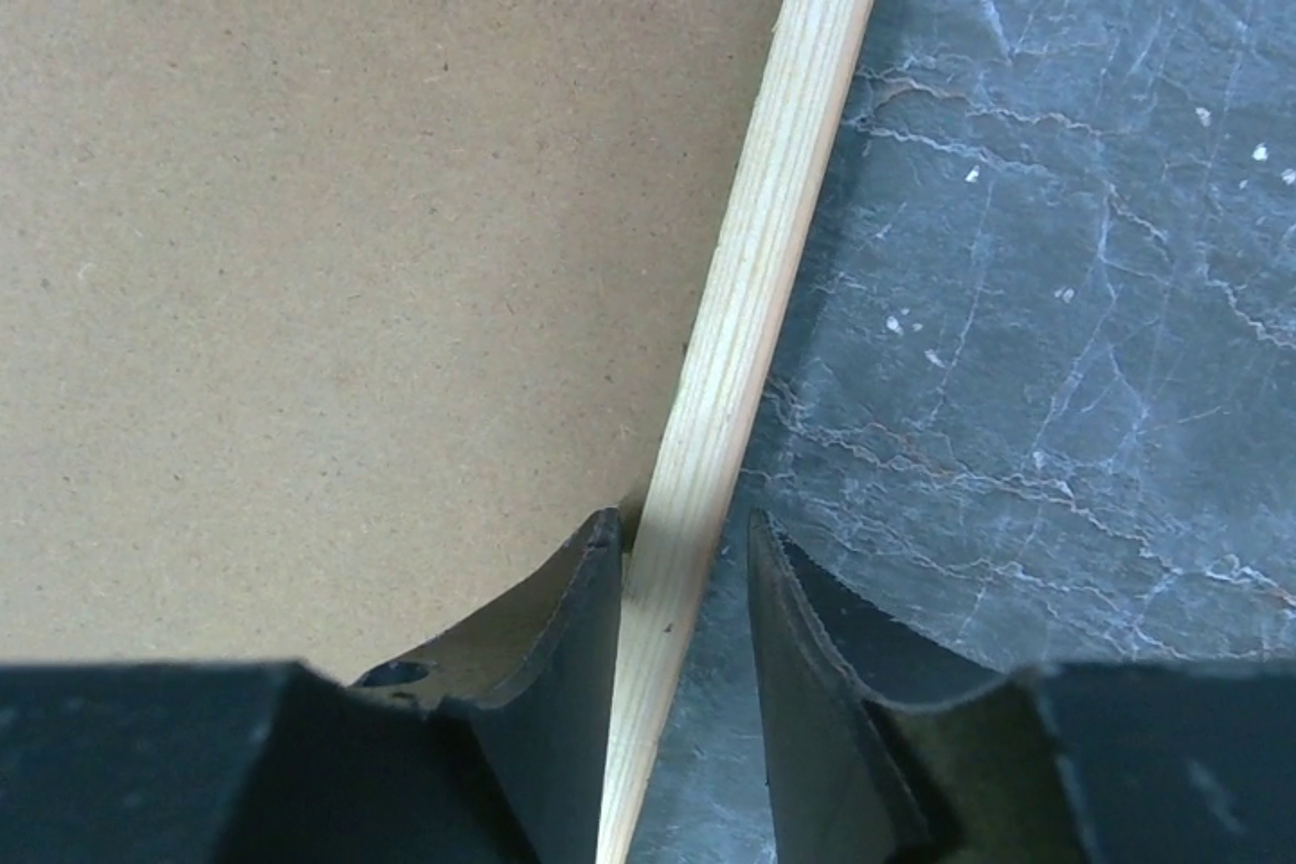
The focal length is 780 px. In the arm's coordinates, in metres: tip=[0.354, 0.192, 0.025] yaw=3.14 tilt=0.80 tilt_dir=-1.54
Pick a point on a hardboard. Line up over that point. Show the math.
Hardboard: at (326, 224)
Where the gripper would land: (684, 524)
Error right in the picture: about -0.070 m
Error up in the picture: about 0.058 m
Picture right, in the arm's axes = (cos(yaw), sin(yaw)) = (cos(3.14), sin(3.14)) = (-1.000, 0.002)
Picture up, in the arm's axes = (-sin(yaw), cos(yaw)) = (-0.002, -1.000)
Move = error right * picture right + error up * picture up = -0.070 * (-1.000, 0.002) + 0.058 * (-0.002, -1.000) = (0.070, -0.058) m
New position = tip + move = (0.354, 0.192) + (0.070, -0.058) = (0.424, 0.134) m
Distance to move = sqrt(0.070^2 + (-0.058)^2) = 0.091 m
Lined up before the move (within 0.02 m)? 0.091 >= 0.02, so no
